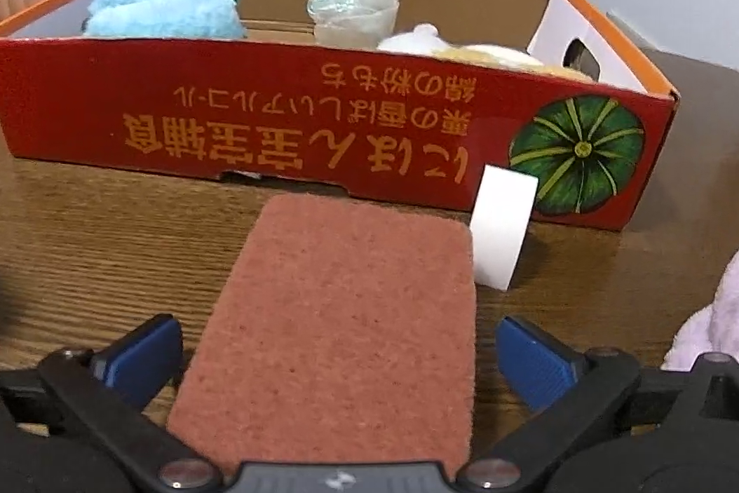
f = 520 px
In this image, which is closer: the sponge seen at [334, 351] or the box seen at [409, 130]? Reply in plain English.
=> The sponge is closer.
Where along the depth axis is the white tag seen at [506, 196], counting from the camera? Reply in plain English.
=> It's 181 millimetres away.
Can you estimate how wide the white tag seen at [506, 196] actually is? Reply in plain English.
=> About 21 millimetres, judging by the image.
